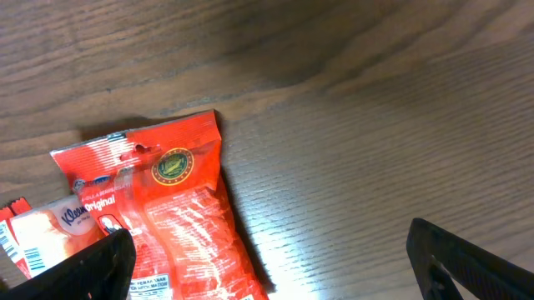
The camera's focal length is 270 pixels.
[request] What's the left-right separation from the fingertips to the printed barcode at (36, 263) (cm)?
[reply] left 13.7 centimeters
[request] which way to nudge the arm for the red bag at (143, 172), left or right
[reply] left
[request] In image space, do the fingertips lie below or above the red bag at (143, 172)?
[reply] below
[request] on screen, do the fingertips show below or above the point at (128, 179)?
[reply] below
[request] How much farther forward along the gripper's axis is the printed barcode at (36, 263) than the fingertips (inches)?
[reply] 1.8 inches
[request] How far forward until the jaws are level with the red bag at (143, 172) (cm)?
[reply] 8.6 centimeters
